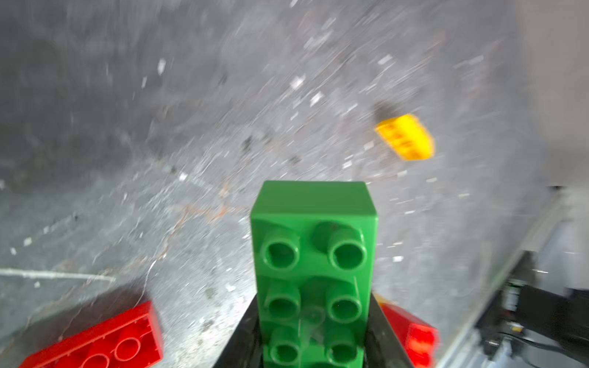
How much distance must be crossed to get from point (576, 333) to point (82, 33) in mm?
588

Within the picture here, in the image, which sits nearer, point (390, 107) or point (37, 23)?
point (37, 23)

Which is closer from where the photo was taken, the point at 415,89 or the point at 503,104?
the point at 415,89

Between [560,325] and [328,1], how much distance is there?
49.8 centimetres

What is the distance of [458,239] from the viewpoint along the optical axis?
0.350 metres

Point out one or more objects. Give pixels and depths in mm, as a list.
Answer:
- long green studded plastic brick (313,225): 60 mm

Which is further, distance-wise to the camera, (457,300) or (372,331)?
(457,300)

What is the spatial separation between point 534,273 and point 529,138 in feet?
0.799

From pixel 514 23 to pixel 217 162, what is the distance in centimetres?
58.7

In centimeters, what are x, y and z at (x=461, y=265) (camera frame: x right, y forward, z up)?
(24.9, 35.5, -11.2)

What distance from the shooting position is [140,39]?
180mm

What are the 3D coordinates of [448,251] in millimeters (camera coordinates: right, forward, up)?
(220, 340, -90)

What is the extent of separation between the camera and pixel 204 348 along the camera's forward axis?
20.8 centimetres

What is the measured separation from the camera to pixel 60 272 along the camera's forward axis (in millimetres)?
171

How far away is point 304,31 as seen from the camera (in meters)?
0.234

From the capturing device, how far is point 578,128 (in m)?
0.454

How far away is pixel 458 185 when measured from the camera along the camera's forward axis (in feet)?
1.141

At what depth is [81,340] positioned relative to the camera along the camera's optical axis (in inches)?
6.42
